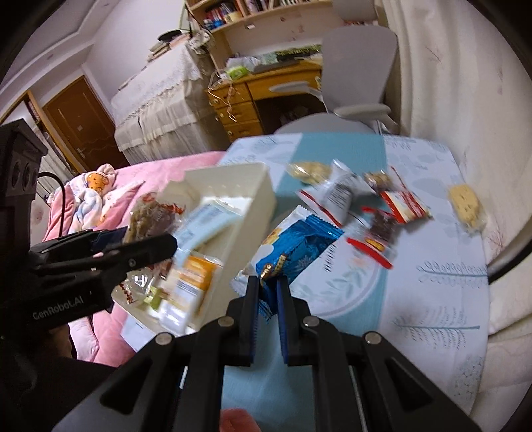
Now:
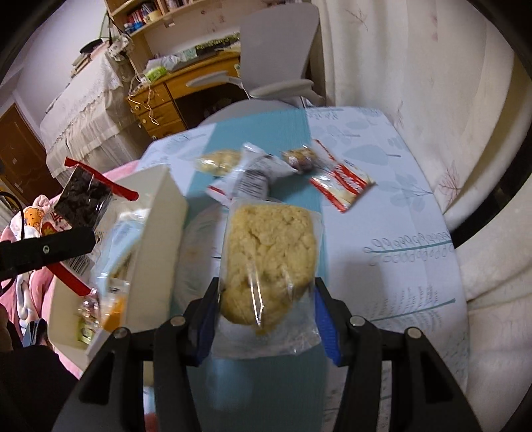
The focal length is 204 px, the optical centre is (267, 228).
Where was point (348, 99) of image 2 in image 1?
[422, 132]
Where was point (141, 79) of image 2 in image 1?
[221, 75]
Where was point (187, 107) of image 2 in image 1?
[264, 109]
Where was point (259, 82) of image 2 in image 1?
[340, 99]
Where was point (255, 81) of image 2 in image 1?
[335, 97]
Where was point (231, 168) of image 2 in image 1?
[322, 179]
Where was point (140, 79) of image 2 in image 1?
[220, 75]
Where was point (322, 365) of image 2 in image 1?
hidden
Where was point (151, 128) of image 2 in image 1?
[228, 123]
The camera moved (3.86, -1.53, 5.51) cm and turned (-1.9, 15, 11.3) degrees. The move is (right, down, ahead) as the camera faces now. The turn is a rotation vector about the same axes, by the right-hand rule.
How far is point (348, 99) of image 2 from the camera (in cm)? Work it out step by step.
In image 1: (422, 132)
Lens distortion: too large to triangulate
Depth by eye ≈ 43.6 cm
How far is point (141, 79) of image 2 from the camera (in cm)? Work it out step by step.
In image 1: (221, 75)
Lens distortion: too large to triangulate
Depth by eye ≈ 96.2 cm
